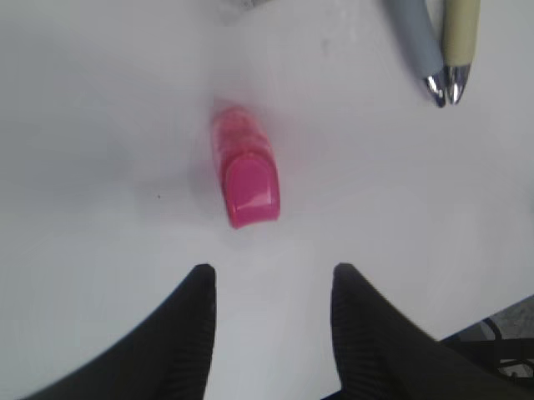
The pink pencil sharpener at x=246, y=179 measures 1.9 cm across.
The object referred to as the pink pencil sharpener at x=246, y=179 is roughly 4.4 cm long.
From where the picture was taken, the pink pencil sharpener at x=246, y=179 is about 12.9 cm away.
